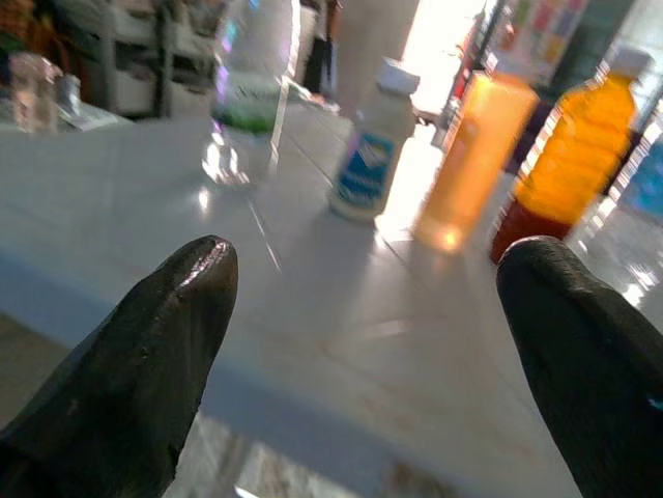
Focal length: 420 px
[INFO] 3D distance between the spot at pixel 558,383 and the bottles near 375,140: 31 cm.
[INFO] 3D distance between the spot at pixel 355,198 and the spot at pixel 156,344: 33 cm.
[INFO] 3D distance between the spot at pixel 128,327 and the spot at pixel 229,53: 33 cm.
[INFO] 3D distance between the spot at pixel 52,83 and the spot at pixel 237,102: 99 cm.
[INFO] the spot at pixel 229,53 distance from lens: 35 cm.
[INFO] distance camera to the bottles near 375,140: 37 cm.
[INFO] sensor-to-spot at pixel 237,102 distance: 35 cm.
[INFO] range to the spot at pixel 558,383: 8 cm.
